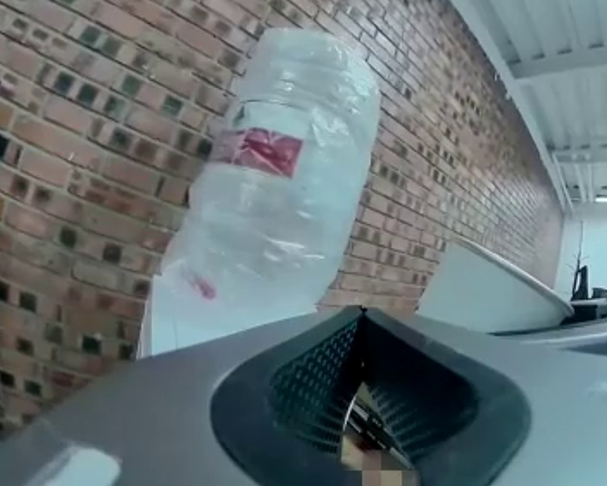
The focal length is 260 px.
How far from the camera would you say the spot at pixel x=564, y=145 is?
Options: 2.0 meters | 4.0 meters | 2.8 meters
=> 2.0 meters
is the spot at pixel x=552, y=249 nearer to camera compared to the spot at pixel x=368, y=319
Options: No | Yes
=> No
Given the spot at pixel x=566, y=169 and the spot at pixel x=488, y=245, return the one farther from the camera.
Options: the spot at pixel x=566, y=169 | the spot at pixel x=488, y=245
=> the spot at pixel x=566, y=169
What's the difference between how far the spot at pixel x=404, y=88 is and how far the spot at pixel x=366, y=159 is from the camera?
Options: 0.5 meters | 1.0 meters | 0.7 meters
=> 0.5 meters
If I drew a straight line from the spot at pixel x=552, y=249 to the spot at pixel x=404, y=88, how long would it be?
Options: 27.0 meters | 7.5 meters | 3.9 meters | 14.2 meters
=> 3.9 meters
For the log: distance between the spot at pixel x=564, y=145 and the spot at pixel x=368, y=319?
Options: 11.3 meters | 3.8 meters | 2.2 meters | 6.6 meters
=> 3.8 meters
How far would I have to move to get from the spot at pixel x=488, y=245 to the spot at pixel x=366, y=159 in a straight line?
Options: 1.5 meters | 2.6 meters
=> 1.5 meters
